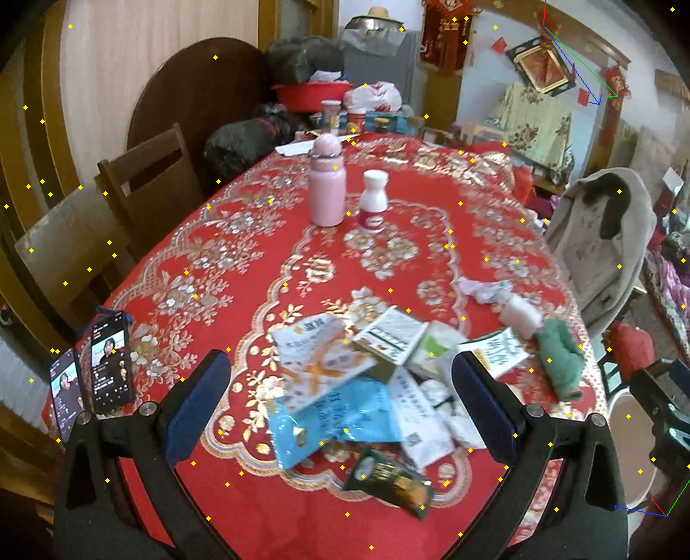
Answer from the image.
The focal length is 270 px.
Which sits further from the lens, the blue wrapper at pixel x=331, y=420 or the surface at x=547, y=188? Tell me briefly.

The farther one is the surface at x=547, y=188.

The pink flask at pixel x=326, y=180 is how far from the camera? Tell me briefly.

I'd say 41.9 cm.

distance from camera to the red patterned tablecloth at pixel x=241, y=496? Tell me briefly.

Around 17.3 cm.

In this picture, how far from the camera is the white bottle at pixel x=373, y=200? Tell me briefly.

It's roughly 43.2 cm from the lens.

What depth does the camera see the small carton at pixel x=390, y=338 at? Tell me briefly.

25.0 cm from the camera.

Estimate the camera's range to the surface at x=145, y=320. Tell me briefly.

Roughly 31.0 cm.

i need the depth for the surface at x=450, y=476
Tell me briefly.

The surface at x=450, y=476 sits about 19.1 cm away.

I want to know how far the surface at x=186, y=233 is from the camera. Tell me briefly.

It's roughly 46.8 cm from the lens.

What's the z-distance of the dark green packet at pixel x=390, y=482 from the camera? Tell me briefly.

Around 17.1 cm.

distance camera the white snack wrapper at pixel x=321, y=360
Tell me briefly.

I'd say 21.9 cm.

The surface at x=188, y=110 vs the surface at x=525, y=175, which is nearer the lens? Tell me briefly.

The surface at x=188, y=110 sits closer.

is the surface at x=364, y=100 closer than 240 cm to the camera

yes

